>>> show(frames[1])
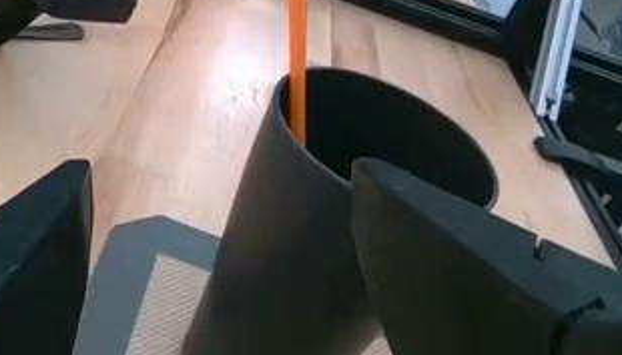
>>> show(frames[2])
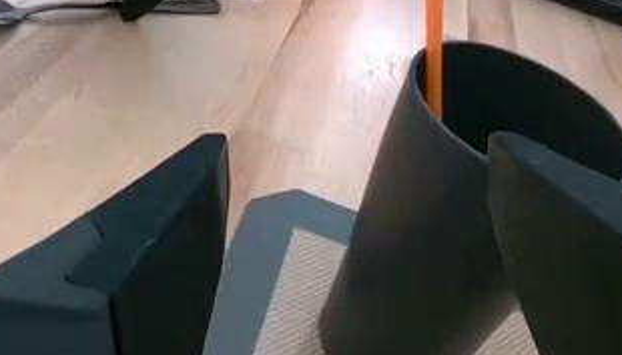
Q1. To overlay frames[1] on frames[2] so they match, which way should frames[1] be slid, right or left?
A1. right

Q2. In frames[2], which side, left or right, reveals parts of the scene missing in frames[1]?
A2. left

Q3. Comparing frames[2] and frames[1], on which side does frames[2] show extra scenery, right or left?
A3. left

